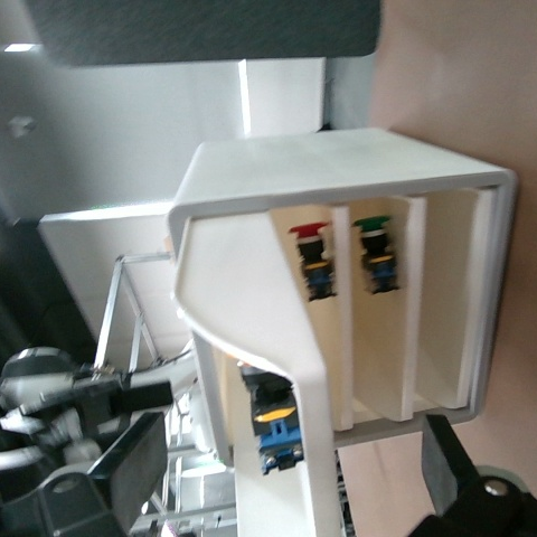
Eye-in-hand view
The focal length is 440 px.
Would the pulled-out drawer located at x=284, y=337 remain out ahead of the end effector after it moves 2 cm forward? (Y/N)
Y
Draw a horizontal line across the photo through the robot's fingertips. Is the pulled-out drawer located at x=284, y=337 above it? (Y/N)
Y
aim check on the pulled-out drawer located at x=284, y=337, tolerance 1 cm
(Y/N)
N
